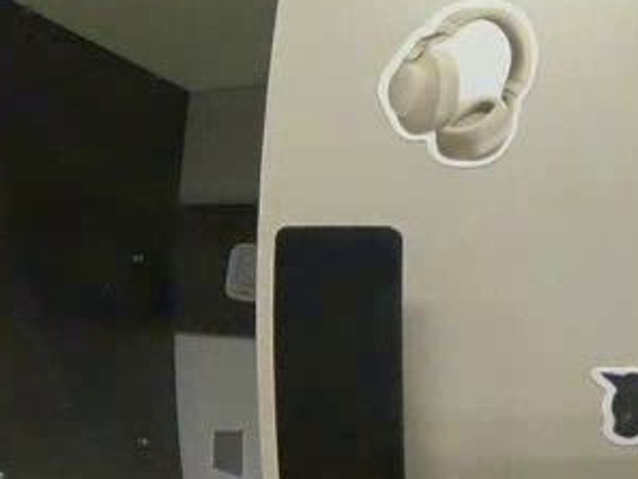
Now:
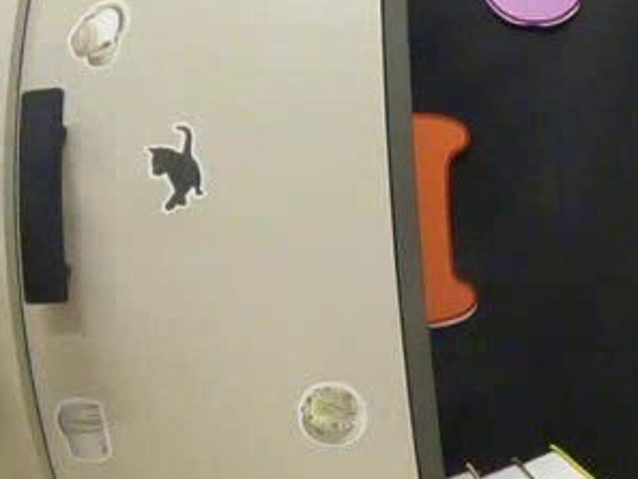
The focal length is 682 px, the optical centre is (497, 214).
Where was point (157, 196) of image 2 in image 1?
[628, 454]
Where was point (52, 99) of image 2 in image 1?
[381, 237]
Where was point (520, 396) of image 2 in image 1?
out of view
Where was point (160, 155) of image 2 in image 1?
[637, 368]
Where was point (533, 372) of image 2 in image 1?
out of view
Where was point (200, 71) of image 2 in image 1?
out of view
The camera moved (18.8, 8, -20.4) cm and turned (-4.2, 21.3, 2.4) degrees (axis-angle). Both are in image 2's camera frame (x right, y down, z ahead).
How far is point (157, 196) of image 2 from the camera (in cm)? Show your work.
In image 1: (628, 454)
Lens distortion: too large to triangulate
Estimated depth ≈ 40.2 cm
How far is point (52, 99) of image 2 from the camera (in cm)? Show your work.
In image 1: (381, 237)
Lens distortion: too large to triangulate
Estimated depth ≈ 36.5 cm
